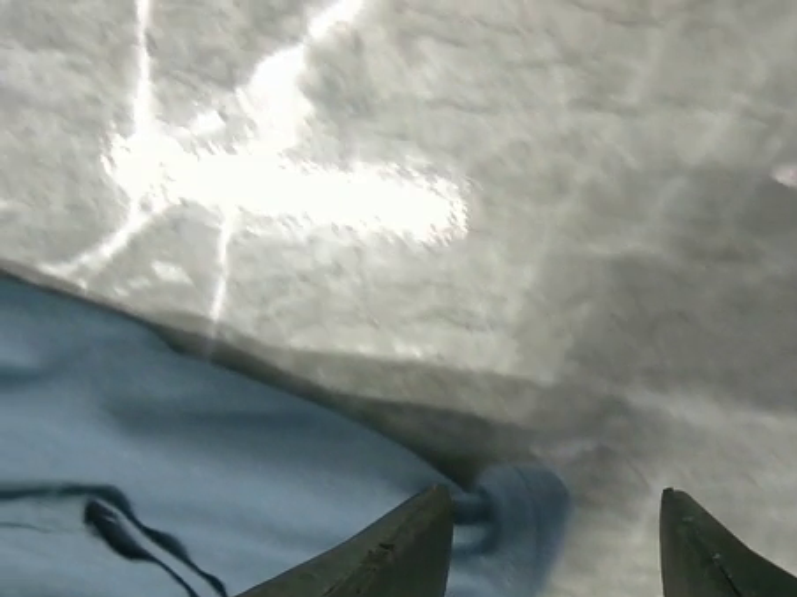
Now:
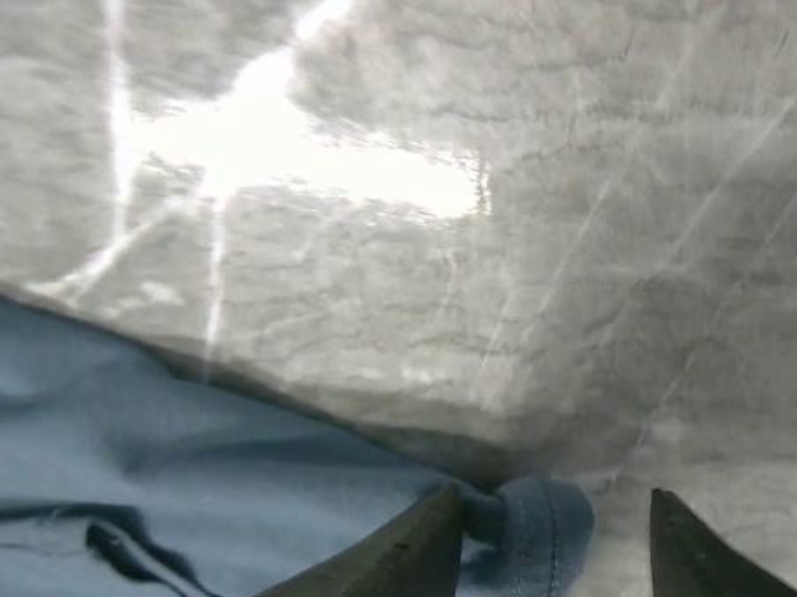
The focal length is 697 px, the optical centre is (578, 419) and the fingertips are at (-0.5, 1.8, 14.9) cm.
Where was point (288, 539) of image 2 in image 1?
[280, 520]
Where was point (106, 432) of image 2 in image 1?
[108, 408]
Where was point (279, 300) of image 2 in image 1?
[282, 279]
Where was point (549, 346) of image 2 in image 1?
[532, 320]
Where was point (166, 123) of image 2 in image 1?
[186, 111]
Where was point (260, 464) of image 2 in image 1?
[256, 444]
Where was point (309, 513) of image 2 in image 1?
[300, 494]
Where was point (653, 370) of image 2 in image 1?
[626, 343]
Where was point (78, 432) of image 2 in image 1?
[83, 408]
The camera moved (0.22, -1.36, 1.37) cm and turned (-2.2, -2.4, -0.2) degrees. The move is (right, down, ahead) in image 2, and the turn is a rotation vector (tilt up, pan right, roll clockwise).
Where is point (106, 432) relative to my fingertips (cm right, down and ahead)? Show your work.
In image 1: (108, 408)
Lens distortion: small
Without the rotation = (108, 408) rotated by (2.2, 2.4, 0.2) degrees = (149, 380)
Disparity in y = 380 − 432 = -52 px
Pixels from centre = 380 − 419 = -39 px
Depth = (focal length × move down − pixels from centre × move ahead) ÷ disparity = (697 × (-1.36) − (-39) × 1.37) ÷ (-52) = (-947.92 − (-53.43)) ÷ (-52) = -894.49 ÷ (-52) = 17.2 cm
Right of the camera ≈ -11.8 cm
Down from the camera ≈ 0.3 cm
Offset = (right, down, depth) − fingertips = (-11.8, 0.3, 17.2) − (-0.5, 1.8, 14.9) = (-11.3, -1.5, 2.3) cm
Between the fingers? no
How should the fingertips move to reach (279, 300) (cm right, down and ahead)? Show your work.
In image 1: (282, 279)
Lens distortion: small
Without the rotation = (282, 279) rotated by (2.2, 2.4, 0.2) degrees = (314, 253)
Disparity in y = 253 − 300 = -47 px
Pixels from centre = 253 − 419 = -166 px
Depth = (focal length × move down − pixels from centre × move ahead) ÷ disparity = (697 × (-1.36) − (-166) × 1.37) ÷ (-47) = (-947.92 − (-227.42)) ÷ (-47) = -720.5 ÷ (-47) = 15.3 cm
Right of the camera = (x − centre x) × depth ÷ focal length = (279 − 578) × 15.3 ÷ 697 = -6.6 cm
Down from the camera = (y − centre y) × depth ÷ focal length = (300 − 419) × 15.3 ÷ 697 = -2.6 cm
Offset = (right, down, depth) − fingertips = (-6.6, -2.6, 15.3) − (-0.5, 1.8, 14.9) = (-6.1, -4.4, 0.4) cm
Between the fingers? no
